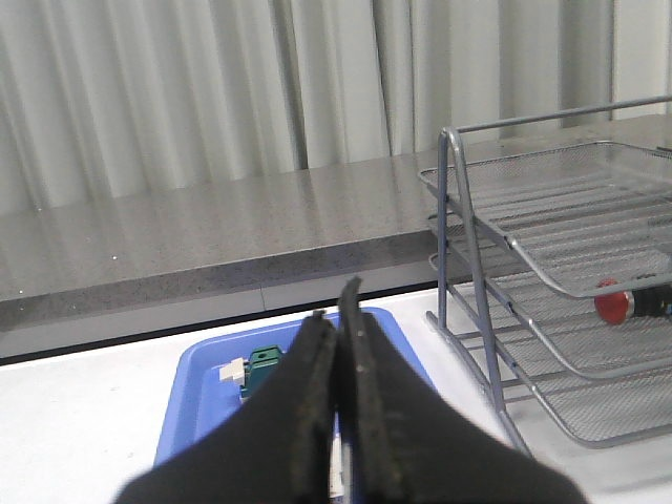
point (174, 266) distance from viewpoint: 73.4 cm
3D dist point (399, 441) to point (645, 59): 159.9 cm
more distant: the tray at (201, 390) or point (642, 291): The tray at (201, 390)
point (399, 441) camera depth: 6.8 cm
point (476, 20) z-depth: 126.5 cm
